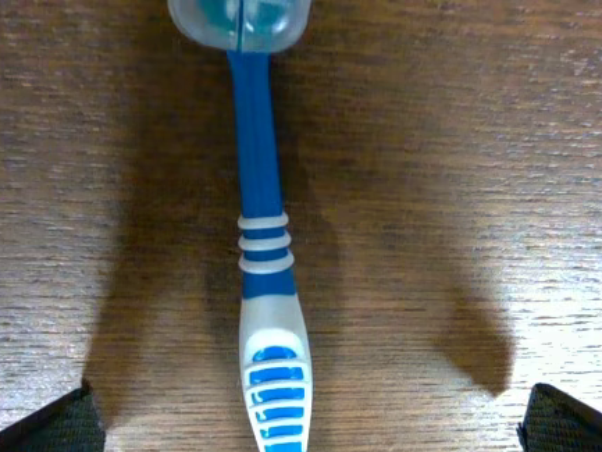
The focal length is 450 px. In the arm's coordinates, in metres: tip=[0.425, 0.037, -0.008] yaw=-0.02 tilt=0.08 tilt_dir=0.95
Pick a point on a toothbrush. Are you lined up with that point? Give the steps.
Toothbrush: pixel (246, 27)
Going straight down, the gripper lands at: (311, 411)
Offset right in the picture: about -0.009 m
Offset up in the picture: about 0.072 m
Picture right, in the arm's axes = (cos(yaw), sin(yaw)) = (cos(-0.02), sin(-0.02)) = (1.000, -0.020)
Picture up, in the arm's axes = (-sin(yaw), cos(yaw)) = (0.020, 1.000)
Move = offset right * picture right + offset up * picture up = -0.009 * (1.000, -0.020) + 0.072 * (0.020, 1.000) = (-0.008, 0.072) m
Goal = tip + move = (0.425, 0.037) + (-0.008, 0.072) = (0.417, 0.109) m
Length of the move = sqrt((-0.008)^2 + 0.072^2) = 0.072 m
Lined up (within 0.02 m)? 0.072 >= 0.02, so no
